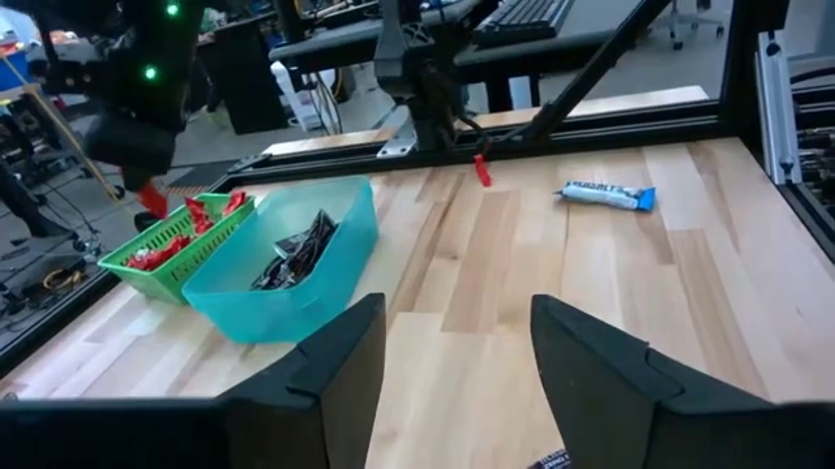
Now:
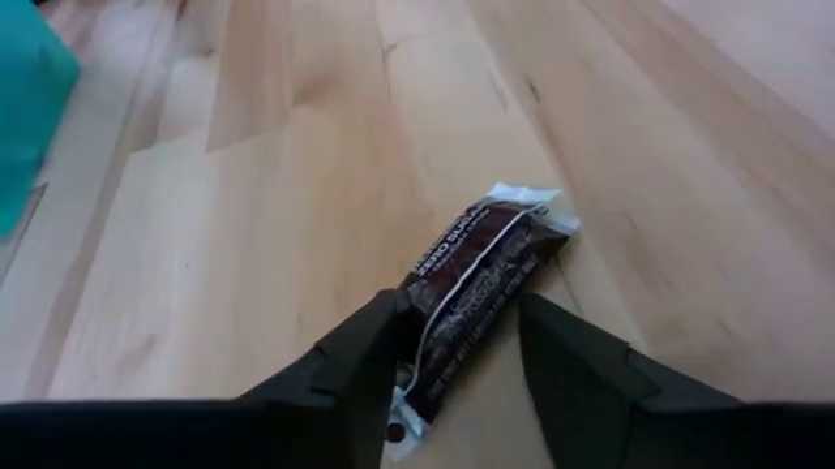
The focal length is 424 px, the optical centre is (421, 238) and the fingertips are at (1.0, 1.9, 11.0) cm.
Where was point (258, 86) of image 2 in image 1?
[478, 298]
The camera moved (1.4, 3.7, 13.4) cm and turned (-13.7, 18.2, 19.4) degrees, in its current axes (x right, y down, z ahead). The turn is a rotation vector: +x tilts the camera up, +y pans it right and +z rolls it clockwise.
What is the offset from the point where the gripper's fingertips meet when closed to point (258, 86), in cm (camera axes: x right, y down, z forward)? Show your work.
Match in image 1: (478, 298)
Lens distortion: small
With the camera's turn undone = (478, 298) rotated by (13.7, -18.2, -19.4) degrees = (344, 198)
Disparity in y = 198 - 86 = 112 px
Pixels from centre = 198 - 238 = -40 px
Depth = (focal length × move down - pixels from centre × move ahead) / disparity = (424 × 3.7 - (-40) × 13.4) / 112 = (1568.8 - (-536)) / 112 = 2104.8 / 112 = 18.8 cm
Right of the camera = (x - centre x) × depth / focal length = (258 - 421) × 18.8 / 424 = -7.2 cm
Down from the camera = (y - centre y) × depth / focal length = (86 - 238) × 18.8 / 424 = -6.7 cm
Offset = (right, down, depth) - fingertips = (-7.2, -6.7, 18.8) - (1.0, 1.9, 11.0) = (-8.2, -8.6, 7.8) cm
Would the fingertips close on that exact spot? no
